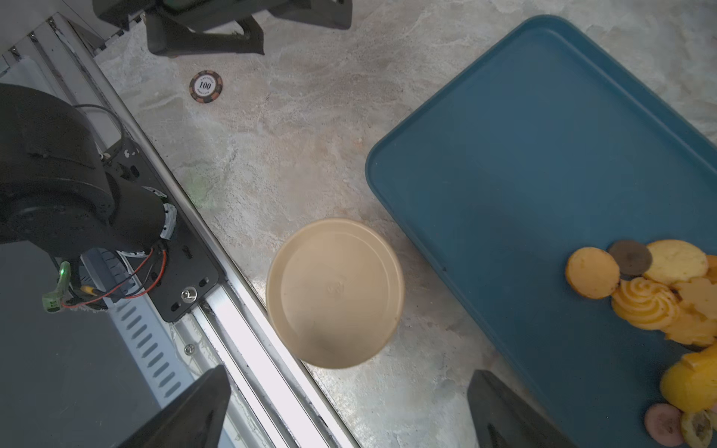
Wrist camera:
You point straight at the blue tray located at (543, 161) after moving 0.197 meters to the right and 0.039 meters up.
Measured from the fingertips, the brown lid located at (334, 282) is 0.059 meters away.
Relative to the camera, the blue tray sits at a depth of 0.254 meters.
